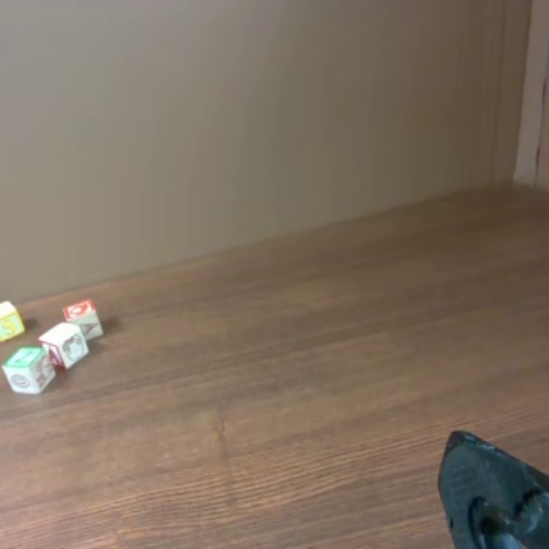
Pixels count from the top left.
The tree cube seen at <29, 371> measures 3.8 cm across.
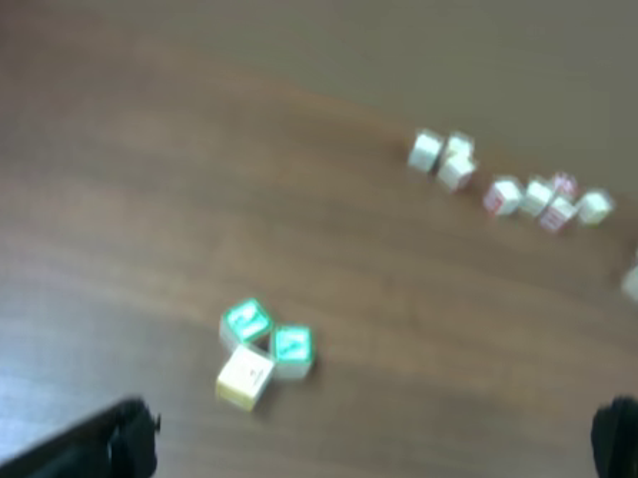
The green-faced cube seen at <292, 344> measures 3.1 cm across.
